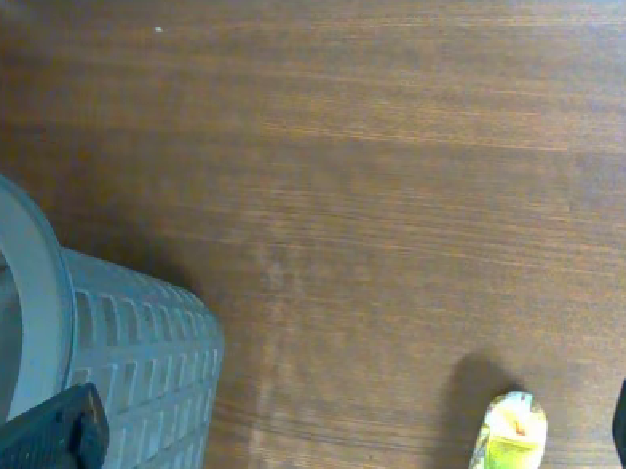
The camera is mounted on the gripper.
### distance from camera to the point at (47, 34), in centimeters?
Around 59.6 centimeters

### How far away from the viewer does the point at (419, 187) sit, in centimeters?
Around 46.3 centimeters

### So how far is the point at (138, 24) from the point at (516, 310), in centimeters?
Around 48.2 centimeters

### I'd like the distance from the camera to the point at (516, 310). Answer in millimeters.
Around 424 millimeters

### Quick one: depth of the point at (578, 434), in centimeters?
Around 39.6 centimeters

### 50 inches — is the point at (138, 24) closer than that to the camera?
Yes

